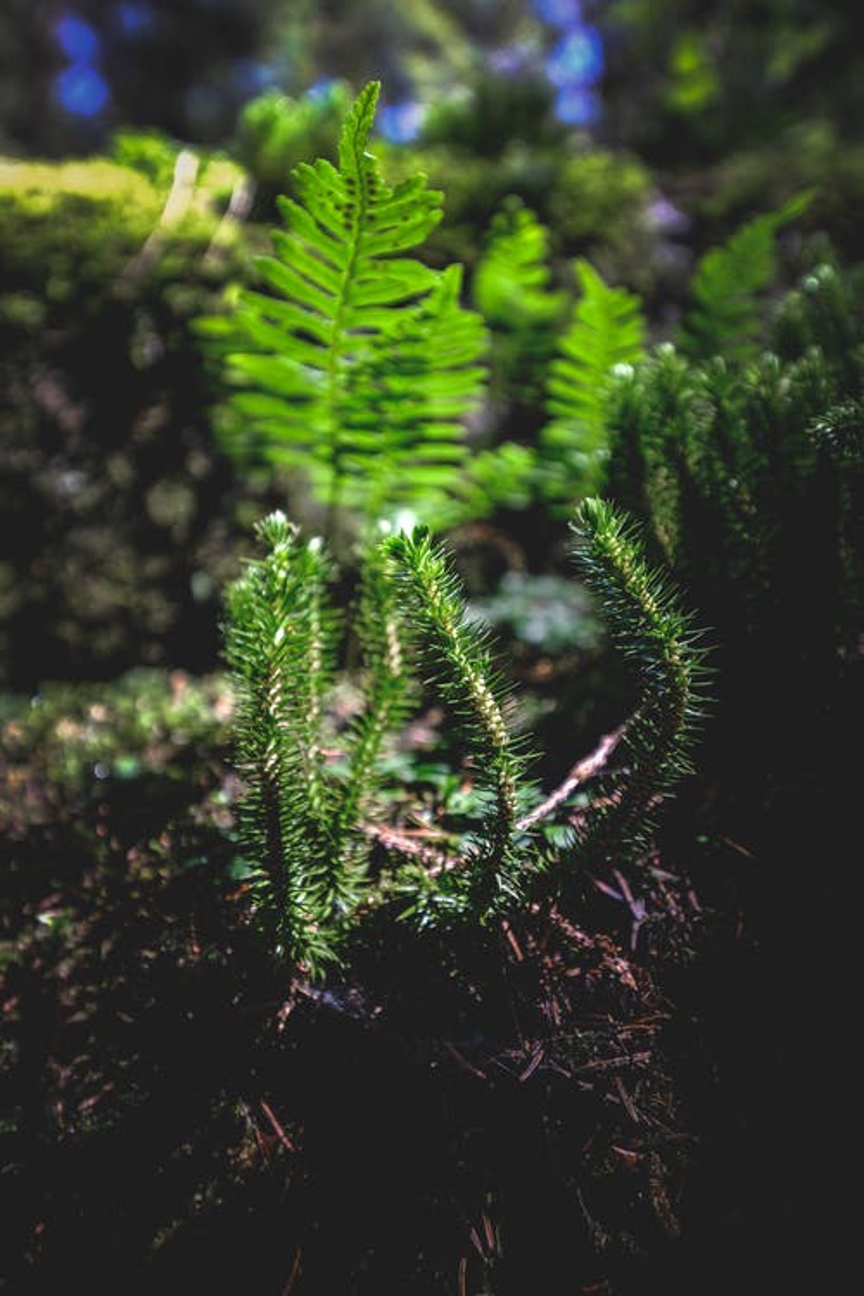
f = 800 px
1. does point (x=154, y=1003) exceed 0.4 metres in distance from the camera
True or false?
False
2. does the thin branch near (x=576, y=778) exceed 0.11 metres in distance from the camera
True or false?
True
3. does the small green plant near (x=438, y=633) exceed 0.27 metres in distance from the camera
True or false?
False
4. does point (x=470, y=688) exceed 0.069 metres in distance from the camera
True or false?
True
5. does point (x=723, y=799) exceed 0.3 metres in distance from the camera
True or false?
False
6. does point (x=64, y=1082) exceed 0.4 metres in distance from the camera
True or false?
False
